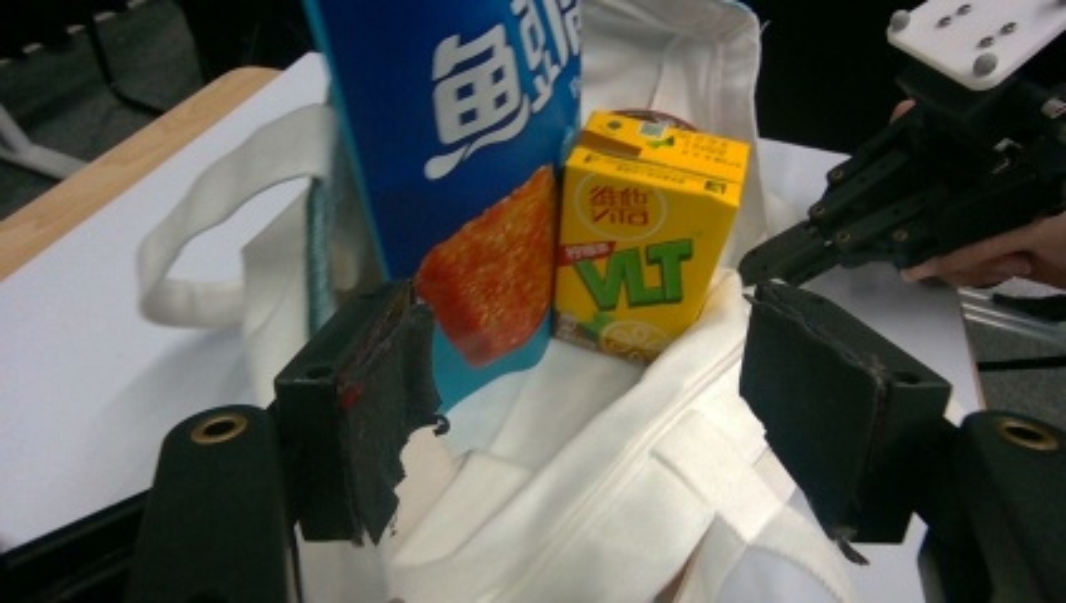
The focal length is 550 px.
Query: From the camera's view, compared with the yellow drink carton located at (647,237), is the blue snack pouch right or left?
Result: Left
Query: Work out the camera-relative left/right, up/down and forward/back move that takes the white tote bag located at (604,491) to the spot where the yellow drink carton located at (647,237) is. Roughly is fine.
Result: Right 23 millimeters, then up 82 millimeters, then forward 46 millimeters
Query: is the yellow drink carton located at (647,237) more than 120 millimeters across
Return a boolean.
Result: False
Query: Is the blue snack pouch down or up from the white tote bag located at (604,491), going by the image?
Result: Up
